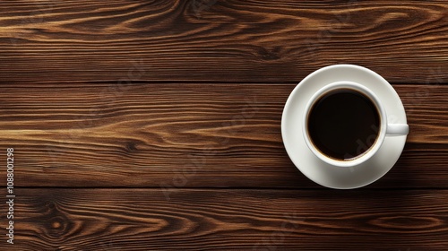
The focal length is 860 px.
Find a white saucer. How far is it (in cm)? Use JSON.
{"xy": [317, 163], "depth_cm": 102.8}
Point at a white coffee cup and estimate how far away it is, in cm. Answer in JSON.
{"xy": [377, 138], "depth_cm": 99.6}
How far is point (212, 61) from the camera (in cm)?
107.7
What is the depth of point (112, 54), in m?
1.08
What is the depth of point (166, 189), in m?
1.08
